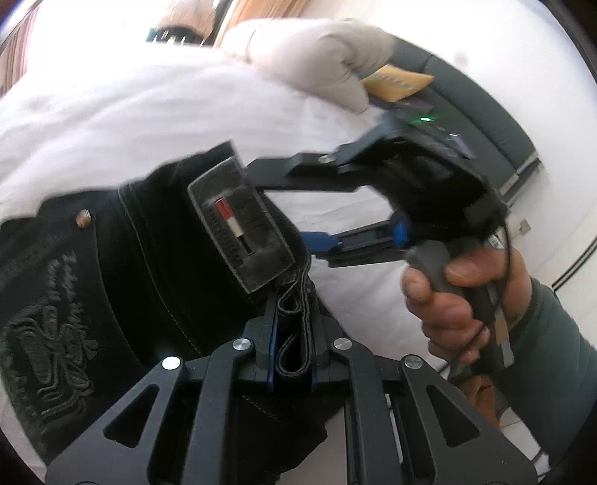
- Does the photo show a white pillow?
= Yes.
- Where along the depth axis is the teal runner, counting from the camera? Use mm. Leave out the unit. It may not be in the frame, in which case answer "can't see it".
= can't see it
- I want to know how far the point at (229, 365) is from the camera. Use mm. Leave out the unit.
= 67
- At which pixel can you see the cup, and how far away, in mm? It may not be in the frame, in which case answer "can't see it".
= can't see it
